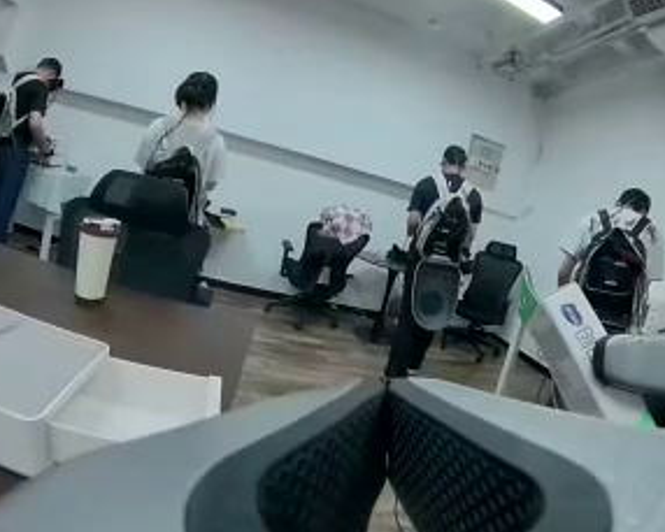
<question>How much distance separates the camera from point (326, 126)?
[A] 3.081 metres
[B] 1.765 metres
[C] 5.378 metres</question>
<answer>[A]</answer>
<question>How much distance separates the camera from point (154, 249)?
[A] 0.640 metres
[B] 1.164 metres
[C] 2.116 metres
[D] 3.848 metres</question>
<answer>[B]</answer>
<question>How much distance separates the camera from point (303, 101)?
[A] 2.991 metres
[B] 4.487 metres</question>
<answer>[A]</answer>
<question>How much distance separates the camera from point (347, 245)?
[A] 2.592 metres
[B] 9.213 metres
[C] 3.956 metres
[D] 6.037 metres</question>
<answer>[A]</answer>
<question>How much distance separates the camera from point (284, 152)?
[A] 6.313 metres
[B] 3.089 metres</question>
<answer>[B]</answer>
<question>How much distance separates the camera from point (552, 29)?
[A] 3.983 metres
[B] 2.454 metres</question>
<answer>[B]</answer>
